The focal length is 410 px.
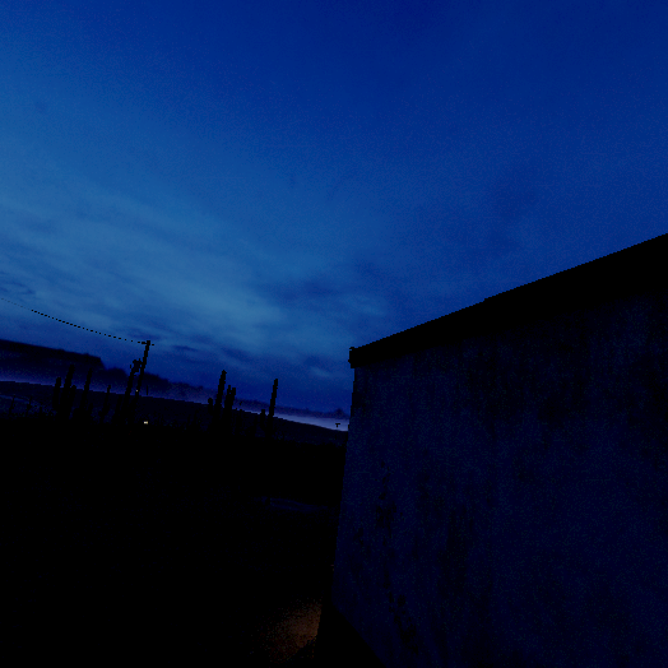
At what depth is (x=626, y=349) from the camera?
2333mm

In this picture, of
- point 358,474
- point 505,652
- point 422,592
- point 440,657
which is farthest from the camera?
point 358,474

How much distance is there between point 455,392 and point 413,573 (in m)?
1.77

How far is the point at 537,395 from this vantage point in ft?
9.40

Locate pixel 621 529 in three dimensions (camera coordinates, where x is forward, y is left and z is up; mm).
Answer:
(2158, -1576, -1069)

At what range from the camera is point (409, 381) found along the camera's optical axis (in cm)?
455

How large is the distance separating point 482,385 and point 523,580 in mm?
1427

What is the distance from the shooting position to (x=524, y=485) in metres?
2.81

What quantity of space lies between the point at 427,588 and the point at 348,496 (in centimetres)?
201

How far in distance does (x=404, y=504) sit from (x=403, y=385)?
127 cm

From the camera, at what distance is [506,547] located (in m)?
2.85

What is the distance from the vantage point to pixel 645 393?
7.17 ft

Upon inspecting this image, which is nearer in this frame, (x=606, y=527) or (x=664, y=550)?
(x=664, y=550)

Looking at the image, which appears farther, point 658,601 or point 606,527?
point 606,527

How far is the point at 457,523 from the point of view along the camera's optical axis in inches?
133

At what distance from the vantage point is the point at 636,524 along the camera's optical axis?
2.09 meters

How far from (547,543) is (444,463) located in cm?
120

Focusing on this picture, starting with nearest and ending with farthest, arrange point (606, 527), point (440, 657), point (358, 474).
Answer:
point (606, 527)
point (440, 657)
point (358, 474)

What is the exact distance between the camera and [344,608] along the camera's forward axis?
4.96m

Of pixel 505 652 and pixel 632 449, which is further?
pixel 505 652

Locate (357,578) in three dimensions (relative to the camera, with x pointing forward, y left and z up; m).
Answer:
(4.80, -0.32, -2.94)

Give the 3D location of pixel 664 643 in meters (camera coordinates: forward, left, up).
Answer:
(1.87, -1.59, -1.48)

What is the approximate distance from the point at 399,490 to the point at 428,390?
44.6 inches
